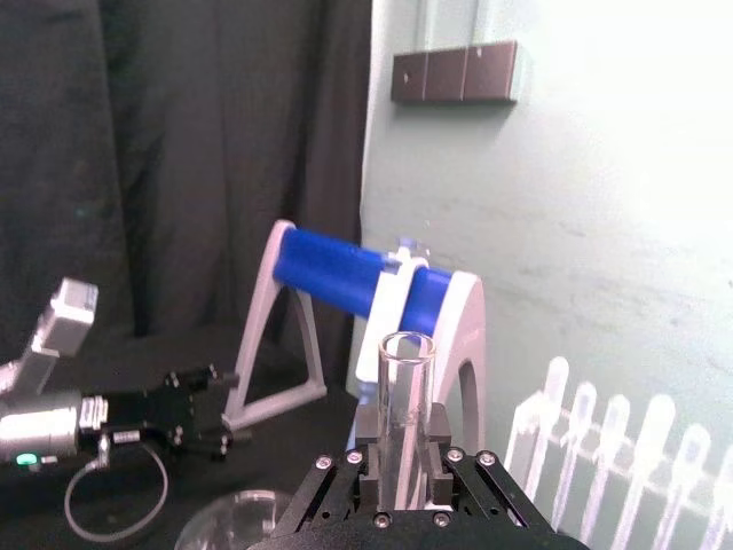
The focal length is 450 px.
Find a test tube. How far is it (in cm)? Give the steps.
Location: (406, 352)
Opposite edges: (378, 420), (428, 422)
Size in pixels = sqrt((428 - 378)^2 + (422 - 420)^2) = 50 px
Real size ≈ 1.5 cm
Depth = focal length * real size / size in pixels = 450 * 1.5 / 50 = 13.5 cm
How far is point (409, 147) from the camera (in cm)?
92.2
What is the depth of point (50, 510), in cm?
44.5
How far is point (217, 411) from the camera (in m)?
0.632
